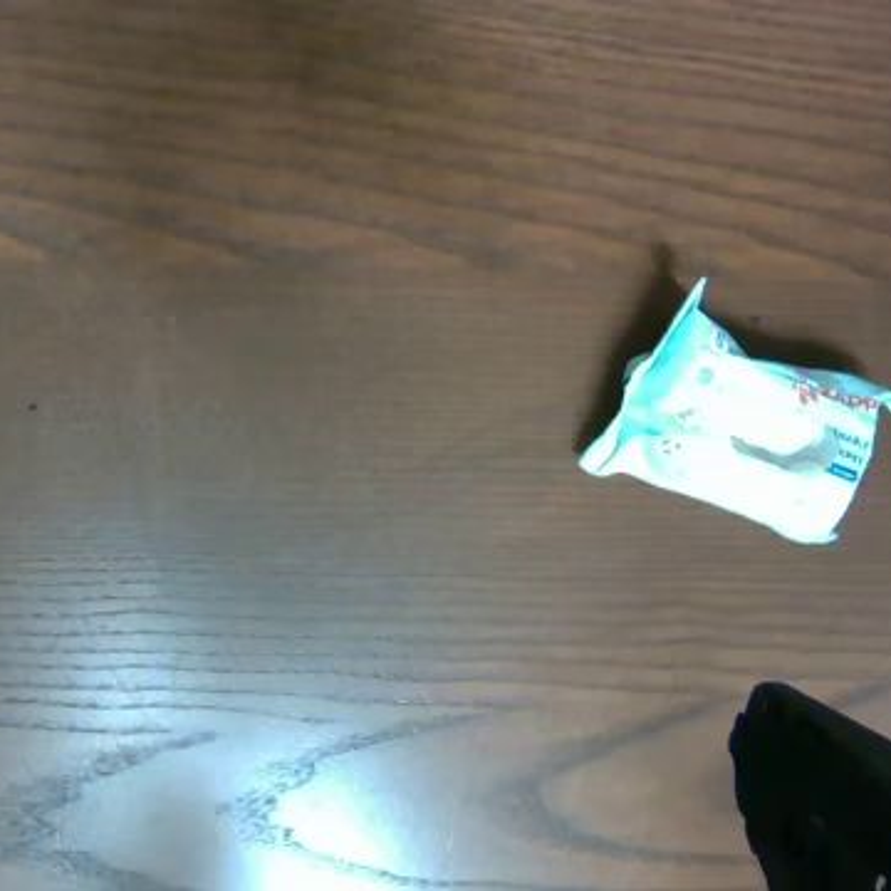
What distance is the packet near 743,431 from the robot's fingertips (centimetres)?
About 26.6 centimetres.
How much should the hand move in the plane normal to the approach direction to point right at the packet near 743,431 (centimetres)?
15.5 centimetres to the right, then 5.8 centimetres down.
